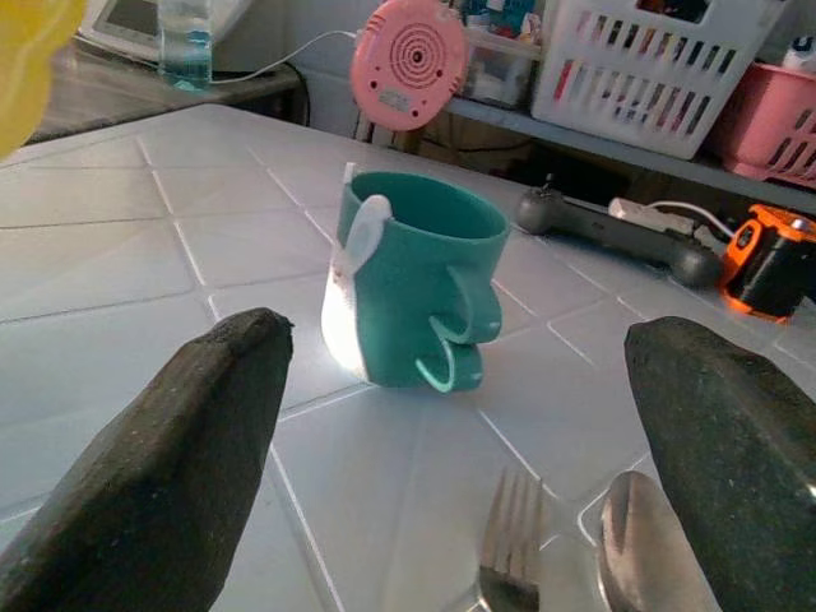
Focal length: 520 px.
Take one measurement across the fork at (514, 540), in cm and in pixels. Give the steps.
Real size ≈ 2.3 cm
Edge pixels: (484, 539), (540, 542)
Size in the image = √((540 - 484)² + (542 - 539)²) = 56 px
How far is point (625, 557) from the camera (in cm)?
18.9
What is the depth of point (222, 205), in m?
0.419
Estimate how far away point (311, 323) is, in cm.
30.0
